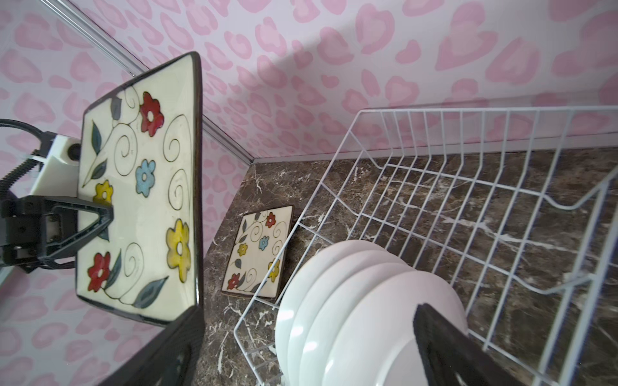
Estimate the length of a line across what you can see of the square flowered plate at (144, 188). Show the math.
Real size ≈ 22.1 cm
Opposite edges: (138, 319), (141, 75)
Apparent size = √((141 - 138)² + (319 - 75)²) = 244 px
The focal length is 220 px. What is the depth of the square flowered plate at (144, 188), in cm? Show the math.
Distance = focal length · real size / apparent size = 220 · 22.1 / 244 = 19.9 cm
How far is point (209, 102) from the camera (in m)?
0.658
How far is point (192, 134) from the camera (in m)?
0.187
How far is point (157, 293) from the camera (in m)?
0.196
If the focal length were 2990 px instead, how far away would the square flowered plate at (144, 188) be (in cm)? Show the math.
Distance = focal length · real size / apparent size = 2990 · 22.1 / 244 = 270.8 cm
